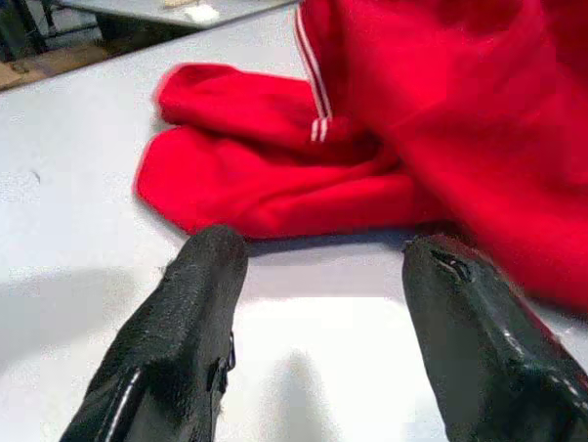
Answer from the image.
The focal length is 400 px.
What's the as-the-crow-flies distance from the spot at [16, 356] to the garment near [300, 171], in cm? Roughly is fine. Digits only.
18

What's the as-the-crow-flies distance from the spot at [492, 284] to the spot at [448, 428], in cm? Roughly is fine. Digits only.
3

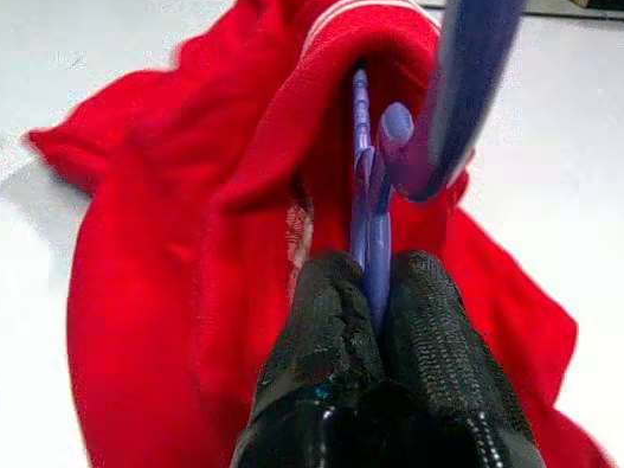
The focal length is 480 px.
What's the as-the-crow-flies distance from the spot at [66, 370] to the spot at [542, 243], in cm? Roughly is fine. Digits only.
27

What's the as-the-crow-flies distance from the spot at [494, 241] to the spot at [124, 216], in cm? Roughly is fine. Digits only.
20

